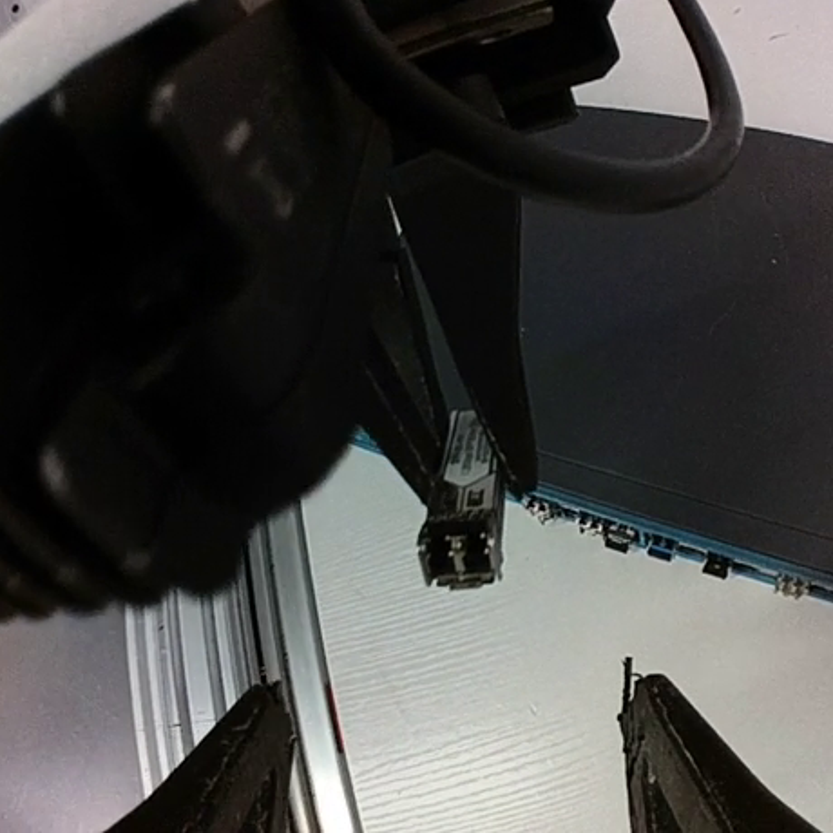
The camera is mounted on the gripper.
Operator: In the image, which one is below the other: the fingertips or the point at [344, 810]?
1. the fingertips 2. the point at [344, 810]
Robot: 2
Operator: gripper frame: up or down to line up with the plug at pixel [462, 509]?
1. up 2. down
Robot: 1
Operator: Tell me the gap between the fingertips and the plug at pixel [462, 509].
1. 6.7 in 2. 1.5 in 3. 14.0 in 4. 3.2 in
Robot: 2
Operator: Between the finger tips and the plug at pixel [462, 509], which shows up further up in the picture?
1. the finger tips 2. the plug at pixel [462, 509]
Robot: 2
